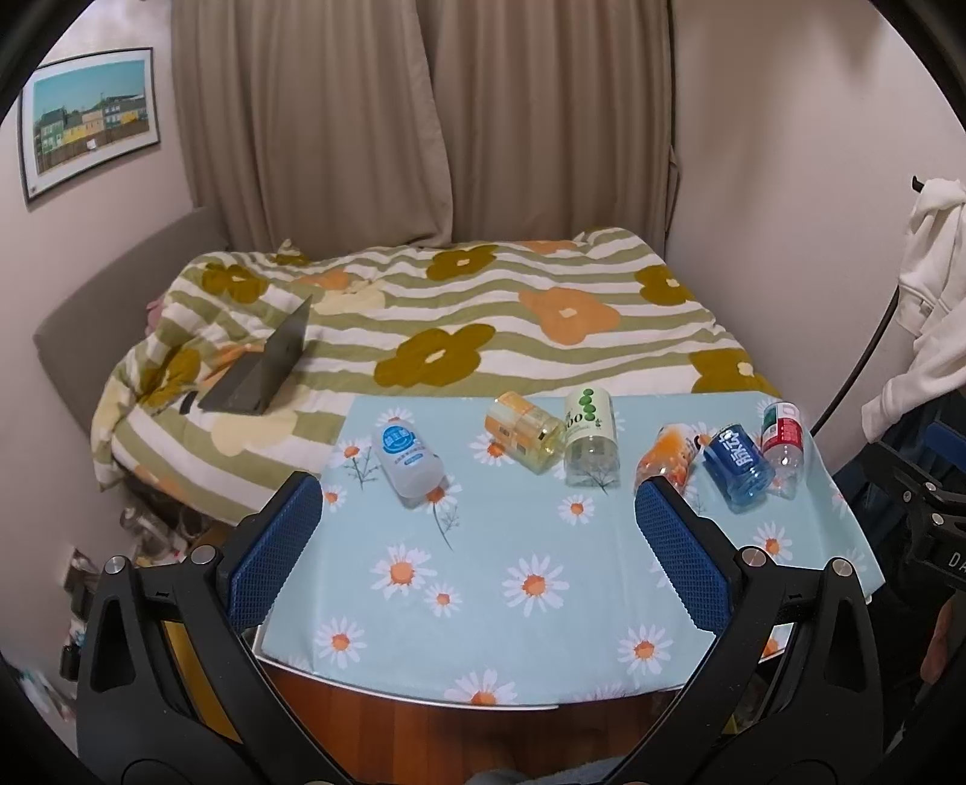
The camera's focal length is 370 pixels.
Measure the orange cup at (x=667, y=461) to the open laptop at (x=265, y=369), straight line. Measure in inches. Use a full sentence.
The direct distance between the orange cup at (x=667, y=461) and the open laptop at (x=265, y=369) works out to 31.1 inches.
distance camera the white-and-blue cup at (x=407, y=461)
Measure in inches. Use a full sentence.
Along the camera's viewing axis, the white-and-blue cup at (x=407, y=461) is 14.8 inches out.
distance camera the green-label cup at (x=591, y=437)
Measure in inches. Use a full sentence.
Relative to the camera, the green-label cup at (x=591, y=437) sits at a depth of 15.3 inches.
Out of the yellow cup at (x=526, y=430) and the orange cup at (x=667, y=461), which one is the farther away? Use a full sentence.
Comparing how far the yellow cup at (x=526, y=430) and the orange cup at (x=667, y=461) are from the camera, the farther is the yellow cup.
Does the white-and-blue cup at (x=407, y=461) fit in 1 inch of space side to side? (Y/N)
N
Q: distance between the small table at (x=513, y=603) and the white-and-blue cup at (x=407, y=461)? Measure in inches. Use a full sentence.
Between the small table at (x=513, y=603) and the white-and-blue cup at (x=407, y=461), the distance is 7.2 inches.
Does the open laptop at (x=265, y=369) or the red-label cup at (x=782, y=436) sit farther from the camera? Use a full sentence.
Comparing the red-label cup at (x=782, y=436) and the open laptop at (x=265, y=369), the more distant object is the open laptop.
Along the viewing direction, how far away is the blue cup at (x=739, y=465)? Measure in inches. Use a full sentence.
From the lens, the blue cup at (x=739, y=465) is about 13.4 inches away.
